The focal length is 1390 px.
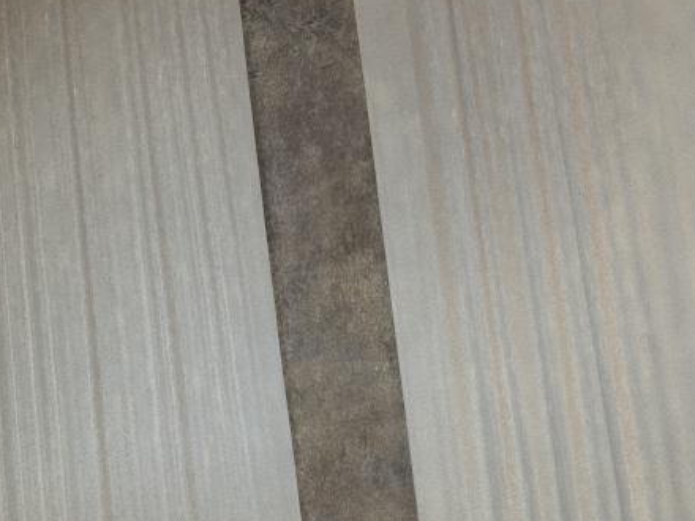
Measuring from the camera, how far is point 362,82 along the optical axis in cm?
1085

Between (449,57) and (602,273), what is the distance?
2037 millimetres

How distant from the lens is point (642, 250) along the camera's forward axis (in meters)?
9.46

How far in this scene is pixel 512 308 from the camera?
31.8 feet

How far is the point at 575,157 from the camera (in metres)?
9.79

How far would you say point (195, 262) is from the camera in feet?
35.5

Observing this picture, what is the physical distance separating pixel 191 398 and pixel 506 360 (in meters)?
2.48

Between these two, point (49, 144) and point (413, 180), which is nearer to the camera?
point (413, 180)

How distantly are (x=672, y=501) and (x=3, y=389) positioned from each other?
543 cm

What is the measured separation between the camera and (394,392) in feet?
33.0

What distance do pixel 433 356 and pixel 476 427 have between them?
1.96ft

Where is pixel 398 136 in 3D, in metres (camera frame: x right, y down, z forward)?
(0.38, -0.90, 10.43)

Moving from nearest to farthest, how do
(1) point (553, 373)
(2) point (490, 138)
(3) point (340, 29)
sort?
1. (1) point (553, 373)
2. (2) point (490, 138)
3. (3) point (340, 29)

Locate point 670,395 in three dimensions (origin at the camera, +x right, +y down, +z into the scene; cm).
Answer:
(213, 89, 913)

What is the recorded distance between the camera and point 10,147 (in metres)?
11.8

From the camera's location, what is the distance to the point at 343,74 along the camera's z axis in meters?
10.9

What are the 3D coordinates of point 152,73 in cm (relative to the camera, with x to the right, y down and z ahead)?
(-157, -149, 1144)

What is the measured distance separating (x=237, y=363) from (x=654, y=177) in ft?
10.9

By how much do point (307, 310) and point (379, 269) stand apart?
642mm

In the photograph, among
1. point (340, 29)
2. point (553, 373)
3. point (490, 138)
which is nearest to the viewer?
point (553, 373)

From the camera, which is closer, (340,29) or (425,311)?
(425,311)

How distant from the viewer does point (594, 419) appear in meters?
9.31

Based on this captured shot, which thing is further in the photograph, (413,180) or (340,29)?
(340,29)
